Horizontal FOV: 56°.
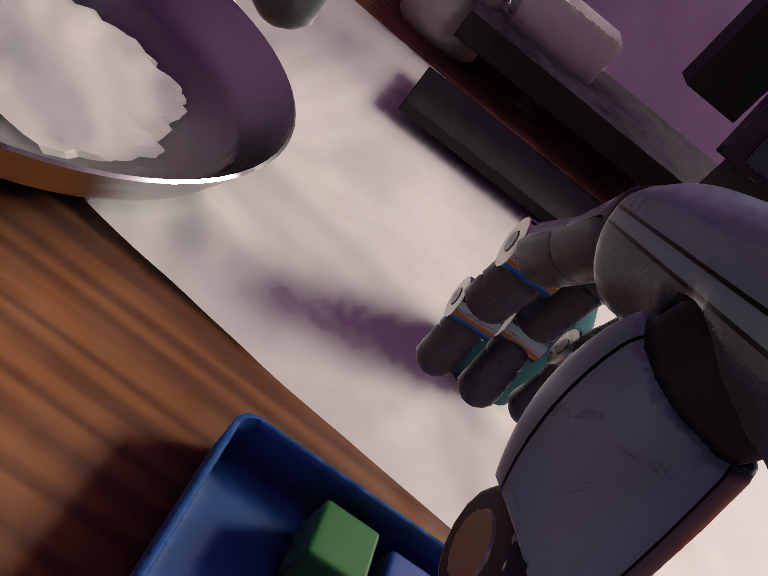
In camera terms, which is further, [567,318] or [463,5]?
[463,5]

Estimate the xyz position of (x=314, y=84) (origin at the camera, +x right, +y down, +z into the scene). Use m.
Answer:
(-0.060, -0.175, 0.623)

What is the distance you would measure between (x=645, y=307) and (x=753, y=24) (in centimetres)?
89.3

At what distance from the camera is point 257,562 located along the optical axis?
0.30 meters

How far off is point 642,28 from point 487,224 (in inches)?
39.85

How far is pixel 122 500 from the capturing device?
0.940 ft

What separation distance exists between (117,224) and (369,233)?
0.623 feet

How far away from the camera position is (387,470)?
381 millimetres

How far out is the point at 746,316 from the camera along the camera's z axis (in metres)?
0.09

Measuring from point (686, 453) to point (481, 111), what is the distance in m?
0.72

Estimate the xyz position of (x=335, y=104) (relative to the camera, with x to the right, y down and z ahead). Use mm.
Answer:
(-42, -160, 631)

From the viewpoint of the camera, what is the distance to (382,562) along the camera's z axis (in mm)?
307

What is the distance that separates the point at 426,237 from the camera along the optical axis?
22.62 inches

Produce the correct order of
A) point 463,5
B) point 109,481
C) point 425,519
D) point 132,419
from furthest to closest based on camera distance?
point 463,5
point 425,519
point 132,419
point 109,481

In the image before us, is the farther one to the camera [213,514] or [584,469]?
[213,514]

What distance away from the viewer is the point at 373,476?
1.222 feet

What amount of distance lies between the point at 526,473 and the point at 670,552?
2.3cm

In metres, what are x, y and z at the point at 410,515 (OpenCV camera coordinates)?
(0.014, 0.116, 0.369)

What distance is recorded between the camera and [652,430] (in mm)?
99

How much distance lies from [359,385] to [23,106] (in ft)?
0.78

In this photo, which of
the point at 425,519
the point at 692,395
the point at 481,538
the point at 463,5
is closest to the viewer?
the point at 692,395

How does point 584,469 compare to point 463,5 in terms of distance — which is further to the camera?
point 463,5

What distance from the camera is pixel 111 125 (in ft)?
1.35
